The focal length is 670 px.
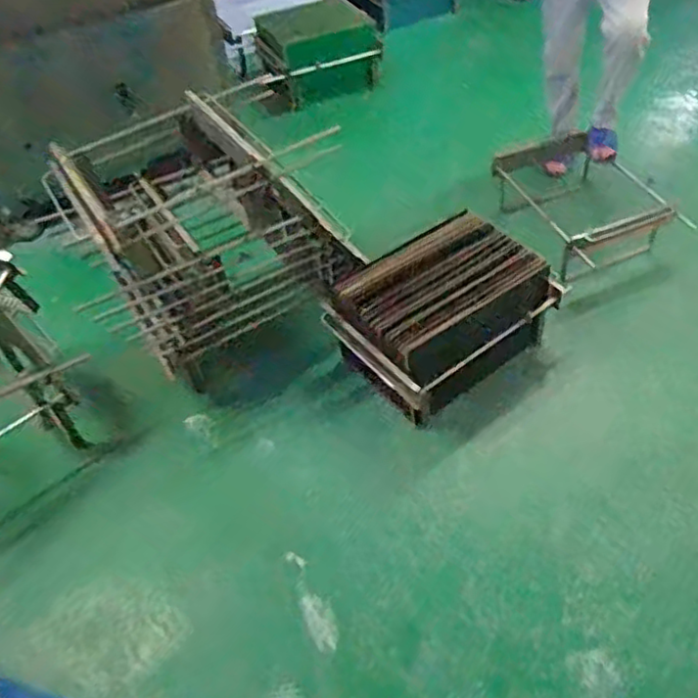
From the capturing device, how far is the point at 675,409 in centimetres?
174.2

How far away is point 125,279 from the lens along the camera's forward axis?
1697mm

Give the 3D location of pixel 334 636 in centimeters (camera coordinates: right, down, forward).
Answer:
(-2.5, 62.4, 149.9)

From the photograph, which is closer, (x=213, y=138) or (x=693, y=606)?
(x=693, y=606)

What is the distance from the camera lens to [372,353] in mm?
1779

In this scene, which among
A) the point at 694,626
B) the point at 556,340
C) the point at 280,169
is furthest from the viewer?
the point at 556,340

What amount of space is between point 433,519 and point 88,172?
4.124 ft

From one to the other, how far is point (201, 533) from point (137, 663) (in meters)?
0.323

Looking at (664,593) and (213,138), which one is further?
(213,138)

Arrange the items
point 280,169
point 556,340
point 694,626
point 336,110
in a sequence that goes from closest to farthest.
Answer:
point 694,626 < point 280,169 < point 556,340 < point 336,110

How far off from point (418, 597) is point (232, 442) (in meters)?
0.665

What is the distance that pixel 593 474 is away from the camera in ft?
5.572

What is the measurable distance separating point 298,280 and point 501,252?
57.5 centimetres

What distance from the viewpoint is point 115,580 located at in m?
1.803

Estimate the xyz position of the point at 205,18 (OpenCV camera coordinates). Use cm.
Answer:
(-54.1, -126.7, 260.1)

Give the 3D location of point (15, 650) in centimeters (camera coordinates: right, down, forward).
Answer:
(-75.9, 69.4, 169.7)

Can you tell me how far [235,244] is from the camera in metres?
1.798

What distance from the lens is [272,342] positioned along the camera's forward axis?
194.7 cm

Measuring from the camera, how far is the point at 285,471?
6.056 ft

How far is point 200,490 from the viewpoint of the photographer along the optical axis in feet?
6.144

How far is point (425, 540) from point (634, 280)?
3.403ft

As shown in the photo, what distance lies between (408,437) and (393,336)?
0.273 meters
